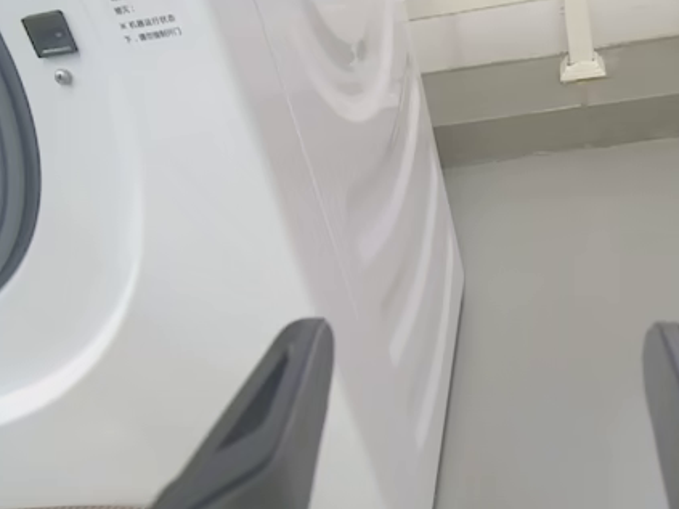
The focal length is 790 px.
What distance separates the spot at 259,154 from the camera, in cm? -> approx. 42.4 cm
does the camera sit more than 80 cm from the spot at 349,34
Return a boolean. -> false
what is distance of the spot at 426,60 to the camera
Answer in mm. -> approx. 1412 mm
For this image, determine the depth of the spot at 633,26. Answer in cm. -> approx. 134.8 cm
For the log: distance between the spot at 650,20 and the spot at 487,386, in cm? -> approx. 86.2 cm
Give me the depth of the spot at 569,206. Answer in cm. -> approx. 107.1 cm
